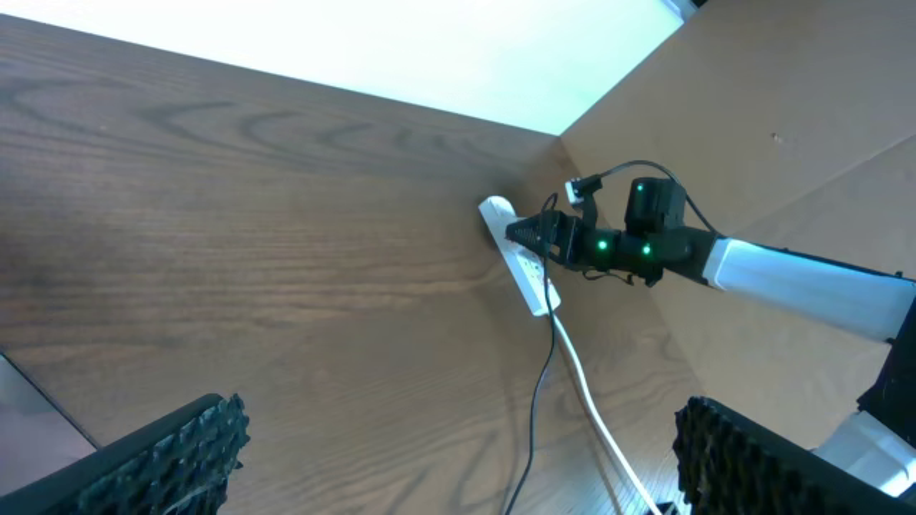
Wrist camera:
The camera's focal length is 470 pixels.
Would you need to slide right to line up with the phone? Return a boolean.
False
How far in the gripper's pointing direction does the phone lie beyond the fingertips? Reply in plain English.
The forward distance from the fingertips along the approach axis to the phone is 14.8 cm.
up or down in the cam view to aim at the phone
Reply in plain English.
In my own camera frame, to point at the phone I have to go down.
